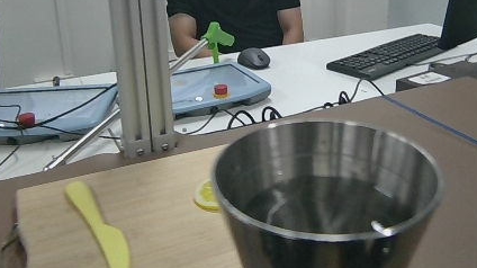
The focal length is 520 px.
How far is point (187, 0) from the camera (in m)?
1.836
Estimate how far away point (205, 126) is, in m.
1.004
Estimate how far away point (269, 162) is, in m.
0.137
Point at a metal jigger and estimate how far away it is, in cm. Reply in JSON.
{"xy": [329, 203], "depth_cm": 13.8}
